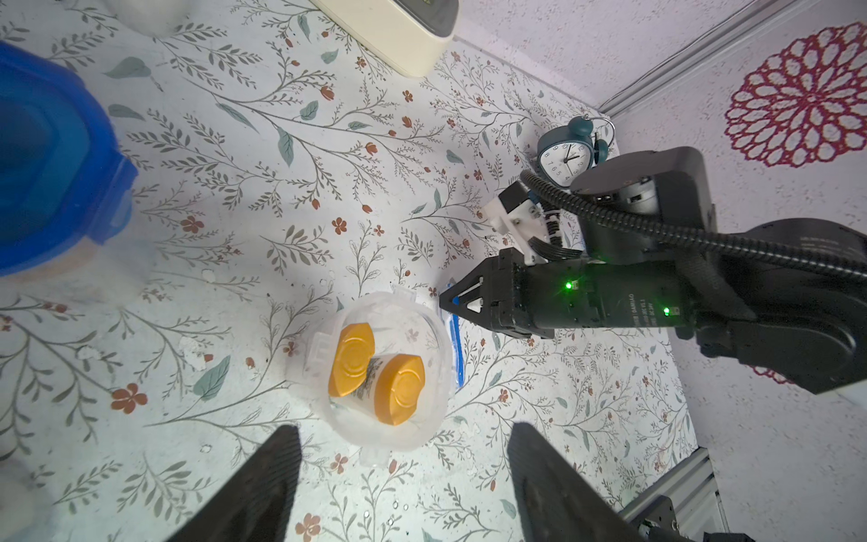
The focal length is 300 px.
- claw tip to the blue lid at column 67, row 175 distance: 0.151 meters
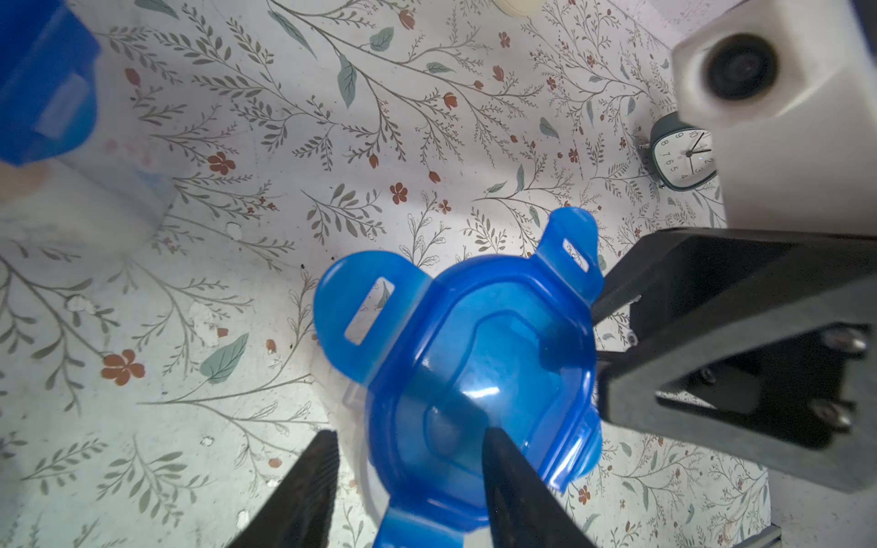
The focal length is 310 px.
- claw tip to the blue lid at column 476, row 377 distance: 0.028 meters
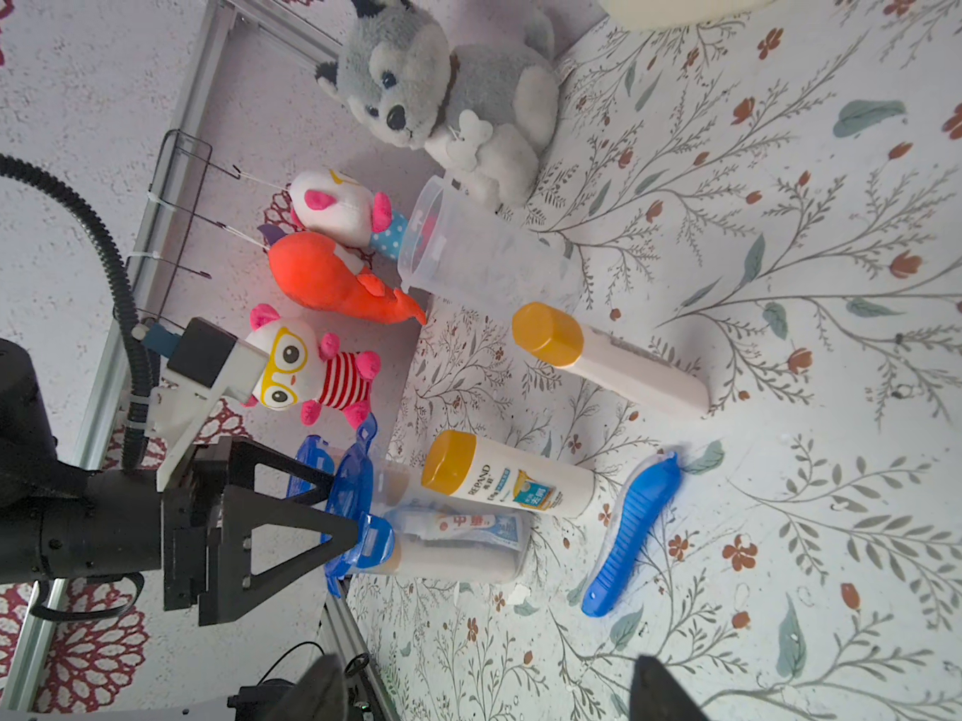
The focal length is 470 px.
- claw tip to the blue toothbrush at column 655, row 481 distance: 0.205 meters
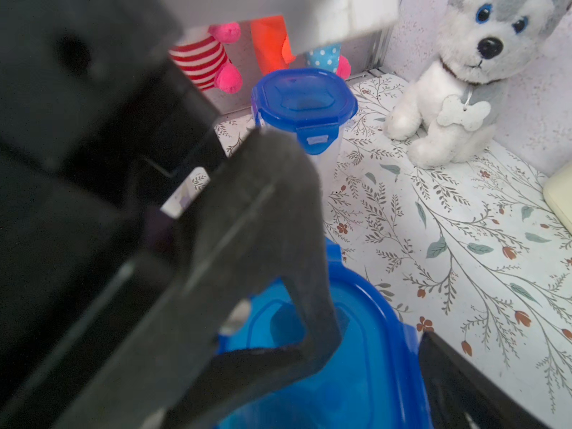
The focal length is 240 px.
- claw tip to the blue lid at column 302, row 100 distance: 0.166 meters
